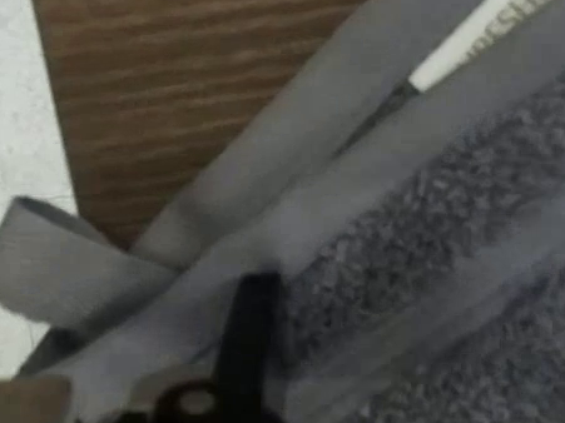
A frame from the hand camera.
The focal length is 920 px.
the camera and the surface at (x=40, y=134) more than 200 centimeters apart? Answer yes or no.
no
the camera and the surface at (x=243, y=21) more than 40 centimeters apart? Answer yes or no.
no
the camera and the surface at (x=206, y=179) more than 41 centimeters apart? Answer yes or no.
no
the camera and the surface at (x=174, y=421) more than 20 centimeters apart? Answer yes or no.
no
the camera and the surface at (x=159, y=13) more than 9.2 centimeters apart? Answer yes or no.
yes
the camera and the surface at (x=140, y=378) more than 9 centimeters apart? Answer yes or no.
yes
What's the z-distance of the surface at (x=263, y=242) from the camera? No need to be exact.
about 17 centimeters
